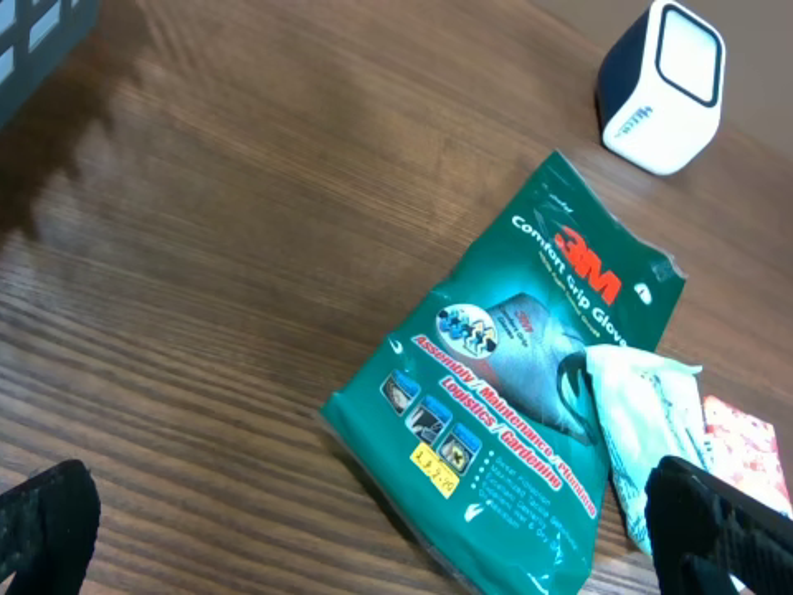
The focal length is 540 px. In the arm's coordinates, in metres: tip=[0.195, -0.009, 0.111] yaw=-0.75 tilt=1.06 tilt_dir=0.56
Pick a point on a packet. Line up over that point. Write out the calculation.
Packet: pixel (463, 414)
Spot straight below the gripper: (223, 558)
Offset right in the image ~ 0.088 m
Offset up in the image ~ 0.058 m
Image right, in the arm's axes = (cos(yaw), sin(yaw)) = (cos(-0.75), sin(-0.75)) = (0.732, -0.682)
Image up, in the arm's axes = (-sin(yaw), cos(yaw)) = (0.682, 0.732)
Move = offset right * image right + offset up * image up = 0.088 * (0.732, -0.682) + 0.058 * (0.682, 0.732) = (0.104, -0.018) m
Goal = tip + move = (0.195, -0.009) + (0.104, -0.018) = (0.299, -0.027) m
Length of the move = sqrt(0.104**2 + (-0.018)**2) = 0.106 m
Already lined up (within 0.02 m)? 0.106 >= 0.02, so no
